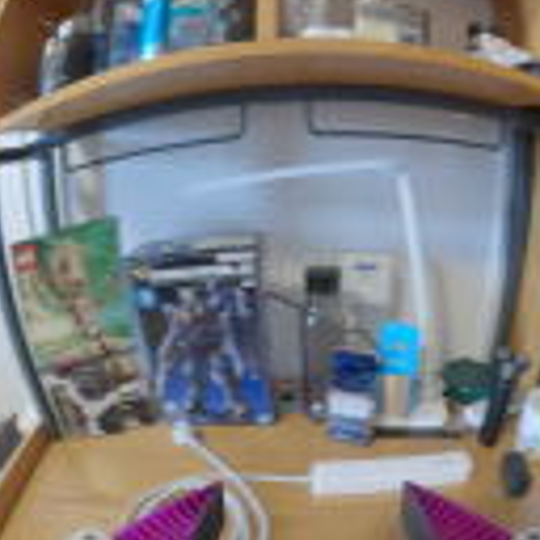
the point at 107,183 range from camera: 65.5 cm.
the point at 512,263 observed depth: 58.8 cm.
point-to-point distance the point at 259,423–the point at 116,322: 28.9 cm.
the point at 116,322 distance to camera: 55.0 cm.
